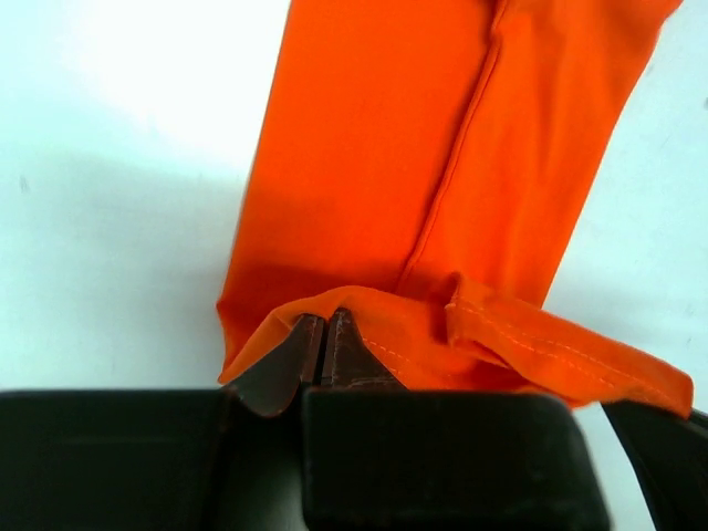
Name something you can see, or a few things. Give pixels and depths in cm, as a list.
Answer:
- hem (365,321): 15.7 cm

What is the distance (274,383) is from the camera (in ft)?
0.274

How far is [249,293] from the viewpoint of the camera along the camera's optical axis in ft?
0.791

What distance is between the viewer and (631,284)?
30.8cm

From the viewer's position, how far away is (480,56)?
0.234 meters

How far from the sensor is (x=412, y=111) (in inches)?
9.25

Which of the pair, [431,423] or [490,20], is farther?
[490,20]

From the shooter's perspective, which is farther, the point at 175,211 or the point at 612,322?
the point at 612,322

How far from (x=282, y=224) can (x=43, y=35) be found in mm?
134

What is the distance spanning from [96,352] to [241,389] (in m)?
0.193

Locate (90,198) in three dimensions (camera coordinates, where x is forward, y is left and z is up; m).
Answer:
(0.211, 0.125, 0.035)

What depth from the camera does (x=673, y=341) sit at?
0.334 metres

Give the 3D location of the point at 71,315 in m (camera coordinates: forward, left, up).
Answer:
(0.224, 0.142, -0.024)

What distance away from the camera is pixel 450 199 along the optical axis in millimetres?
253

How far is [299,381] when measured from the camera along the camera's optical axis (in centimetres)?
8.4

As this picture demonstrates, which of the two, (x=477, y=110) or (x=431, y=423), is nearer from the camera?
(x=431, y=423)

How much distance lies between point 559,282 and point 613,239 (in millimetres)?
48

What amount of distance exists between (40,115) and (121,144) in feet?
0.115
